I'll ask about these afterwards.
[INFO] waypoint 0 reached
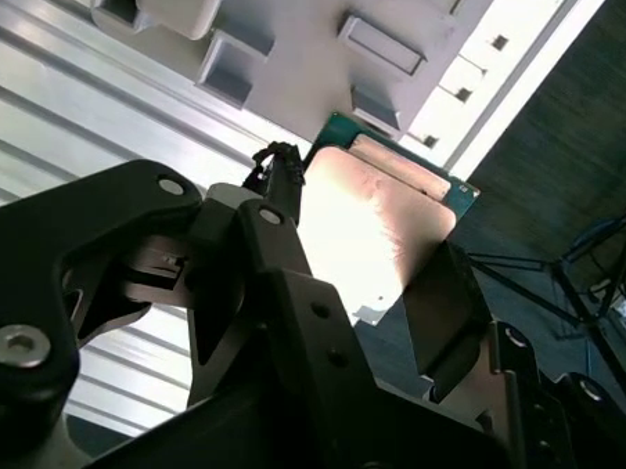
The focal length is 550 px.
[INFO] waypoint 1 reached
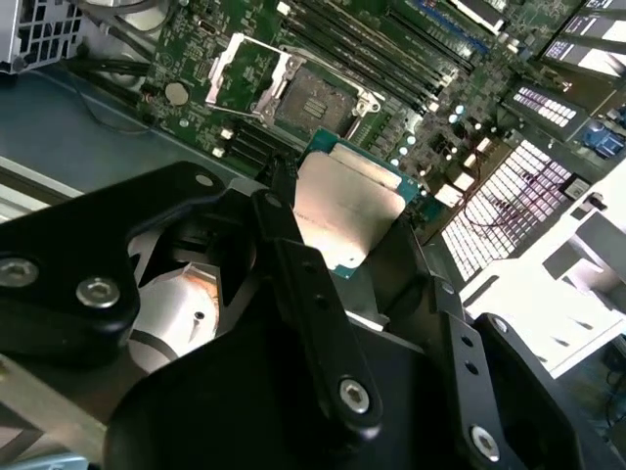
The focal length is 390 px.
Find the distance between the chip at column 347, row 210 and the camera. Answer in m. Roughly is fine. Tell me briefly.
Around 0.15 metres.
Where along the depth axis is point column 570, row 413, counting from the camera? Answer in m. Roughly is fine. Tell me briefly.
0.09 metres or so.
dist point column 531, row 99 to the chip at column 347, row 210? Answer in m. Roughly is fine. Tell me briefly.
Just about 0.25 metres.
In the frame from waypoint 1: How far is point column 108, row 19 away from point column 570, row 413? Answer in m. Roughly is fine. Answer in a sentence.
It's about 0.40 metres.
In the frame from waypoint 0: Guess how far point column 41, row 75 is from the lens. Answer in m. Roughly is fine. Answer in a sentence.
I'd estimate 0.38 metres.
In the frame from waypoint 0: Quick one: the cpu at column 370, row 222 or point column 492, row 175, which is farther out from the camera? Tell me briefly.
Point column 492, row 175, by depth.
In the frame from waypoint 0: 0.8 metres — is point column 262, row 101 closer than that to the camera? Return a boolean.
true
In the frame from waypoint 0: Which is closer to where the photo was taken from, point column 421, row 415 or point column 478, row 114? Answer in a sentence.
Point column 421, row 415 is closer to the camera.
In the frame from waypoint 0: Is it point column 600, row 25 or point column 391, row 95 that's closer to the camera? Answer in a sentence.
Point column 391, row 95 is in front.
